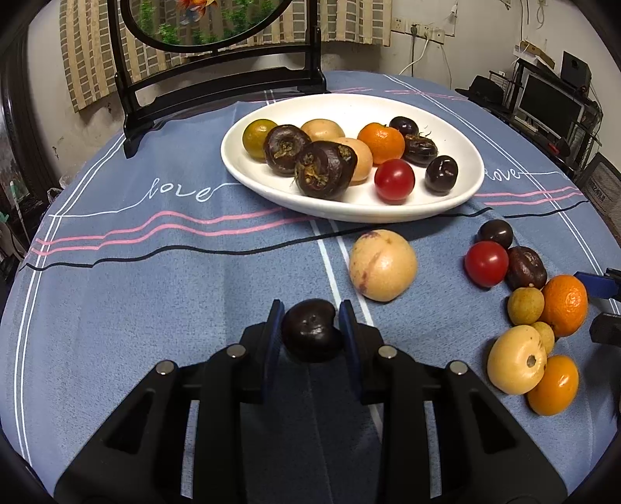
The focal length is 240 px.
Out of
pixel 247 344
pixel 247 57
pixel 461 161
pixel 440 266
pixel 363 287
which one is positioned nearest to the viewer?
pixel 247 344

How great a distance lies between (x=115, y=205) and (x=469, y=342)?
0.325 m

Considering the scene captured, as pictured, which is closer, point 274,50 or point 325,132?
point 325,132

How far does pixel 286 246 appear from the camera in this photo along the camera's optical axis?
0.511 feet

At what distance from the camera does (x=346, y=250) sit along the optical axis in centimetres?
15.5

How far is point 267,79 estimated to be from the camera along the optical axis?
1.121ft

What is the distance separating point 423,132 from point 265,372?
0.306 meters

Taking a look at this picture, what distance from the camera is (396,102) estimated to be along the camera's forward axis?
10.60 inches

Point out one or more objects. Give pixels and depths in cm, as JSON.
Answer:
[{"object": "dark purple fruit", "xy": [311, 334], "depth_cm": 10.0}, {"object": "pale round fruit", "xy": [382, 270], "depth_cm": 11.7}, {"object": "white plate", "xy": [349, 206], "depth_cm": 12.9}]

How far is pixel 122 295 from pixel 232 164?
126 mm

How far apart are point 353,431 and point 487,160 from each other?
329 millimetres

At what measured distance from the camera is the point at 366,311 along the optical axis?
12.8 centimetres

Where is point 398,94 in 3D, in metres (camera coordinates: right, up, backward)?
(0.172, 0.294, -0.373)

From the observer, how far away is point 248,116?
0.792 ft

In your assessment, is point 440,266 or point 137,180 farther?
point 137,180

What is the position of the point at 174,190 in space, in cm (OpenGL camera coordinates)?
(-11.9, 4.9, -18.2)

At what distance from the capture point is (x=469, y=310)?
0.121 m

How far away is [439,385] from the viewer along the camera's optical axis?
2.47 inches
